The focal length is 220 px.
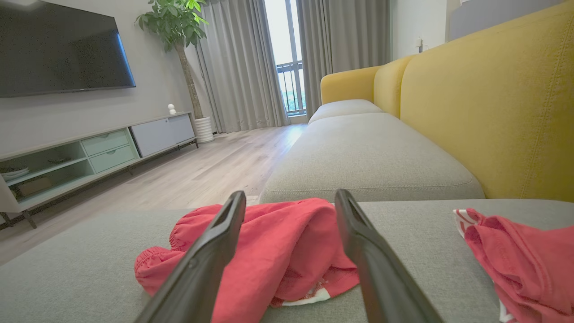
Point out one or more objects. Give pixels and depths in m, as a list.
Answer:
- garment (278, 242): 0.205 m

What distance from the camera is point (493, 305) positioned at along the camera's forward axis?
18.5 centimetres

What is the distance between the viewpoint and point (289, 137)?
2.76 m

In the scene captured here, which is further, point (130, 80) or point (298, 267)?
point (130, 80)

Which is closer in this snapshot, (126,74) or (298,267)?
(298,267)

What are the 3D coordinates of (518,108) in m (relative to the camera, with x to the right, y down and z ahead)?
(0.457, -0.141, 0.415)

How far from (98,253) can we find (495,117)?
836 millimetres

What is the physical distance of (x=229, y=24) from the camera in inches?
129.85

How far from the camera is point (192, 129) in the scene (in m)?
2.91

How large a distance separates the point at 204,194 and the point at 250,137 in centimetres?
176.3

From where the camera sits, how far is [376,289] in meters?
0.06

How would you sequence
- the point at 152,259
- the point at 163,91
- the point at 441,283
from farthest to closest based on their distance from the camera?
the point at 163,91
the point at 152,259
the point at 441,283

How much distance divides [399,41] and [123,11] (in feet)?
10.26

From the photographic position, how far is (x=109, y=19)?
6.987 feet

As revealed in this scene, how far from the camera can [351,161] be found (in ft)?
2.05

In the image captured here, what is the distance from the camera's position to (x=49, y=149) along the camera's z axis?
60.79 inches

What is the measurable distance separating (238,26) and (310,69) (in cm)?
125.7

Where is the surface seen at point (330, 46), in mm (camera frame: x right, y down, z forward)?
(619, -1899, 3127)
